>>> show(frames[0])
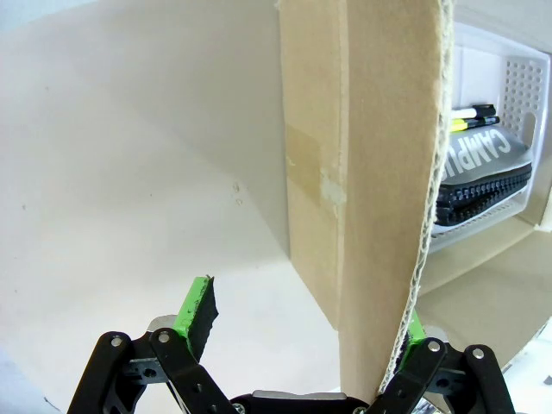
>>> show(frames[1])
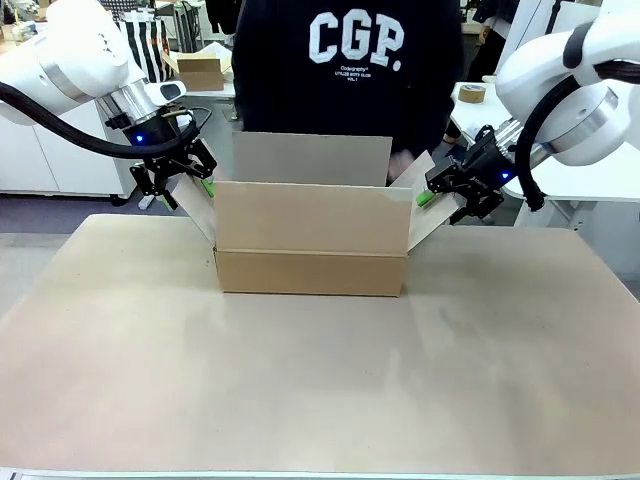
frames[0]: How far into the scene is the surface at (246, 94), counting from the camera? About 0.240 m.
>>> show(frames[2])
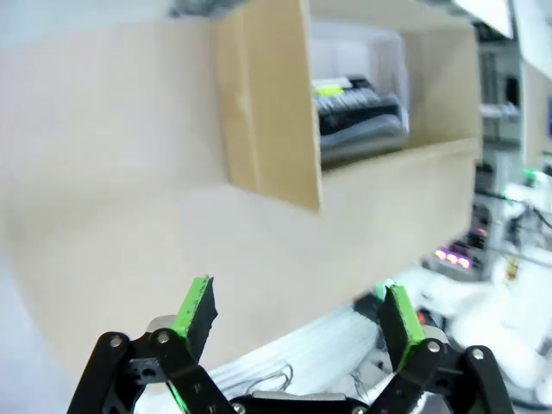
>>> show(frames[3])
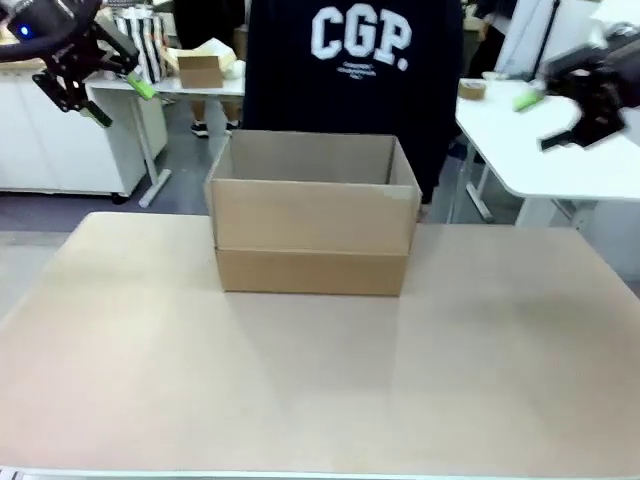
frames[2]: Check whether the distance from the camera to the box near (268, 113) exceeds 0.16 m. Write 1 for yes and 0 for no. 1
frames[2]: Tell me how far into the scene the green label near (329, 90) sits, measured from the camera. Maybe 0.509 m.
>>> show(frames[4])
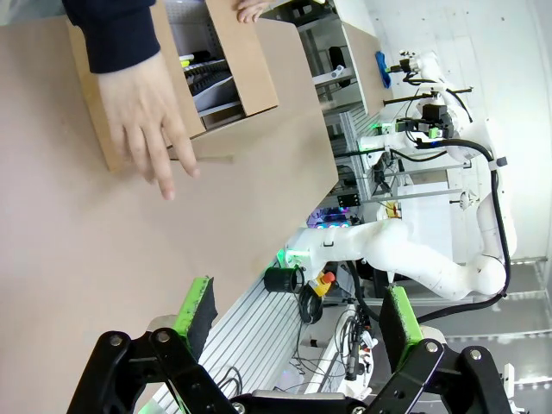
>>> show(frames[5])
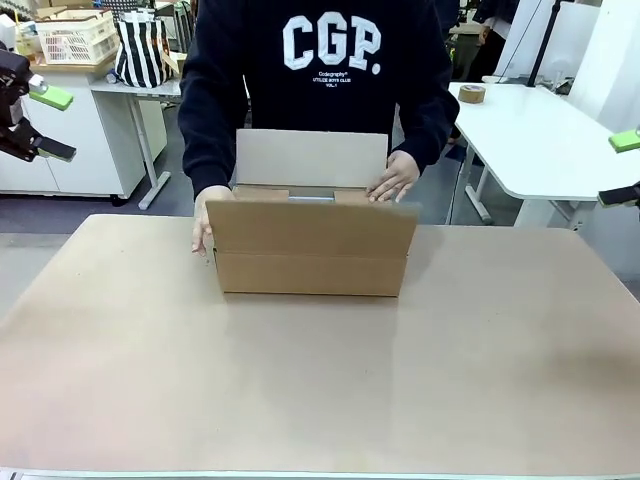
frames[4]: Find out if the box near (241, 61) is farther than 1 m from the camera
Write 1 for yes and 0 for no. 0
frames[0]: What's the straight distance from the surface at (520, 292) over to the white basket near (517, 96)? About 0.259 m apart.
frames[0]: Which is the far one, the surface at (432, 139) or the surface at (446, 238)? Probably the surface at (446, 238).
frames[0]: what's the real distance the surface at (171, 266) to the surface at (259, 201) Around 0.105 m.
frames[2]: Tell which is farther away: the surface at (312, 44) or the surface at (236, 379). That's the surface at (236, 379).
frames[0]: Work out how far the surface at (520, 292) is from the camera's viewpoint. That's 0.218 m.
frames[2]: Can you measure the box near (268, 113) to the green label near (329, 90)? Estimated: 0.232 m.
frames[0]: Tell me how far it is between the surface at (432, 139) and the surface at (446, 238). approx 0.295 m
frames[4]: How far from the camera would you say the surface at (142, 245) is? I'd say 0.454 m.
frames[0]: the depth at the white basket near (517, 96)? Maybe 0.302 m.
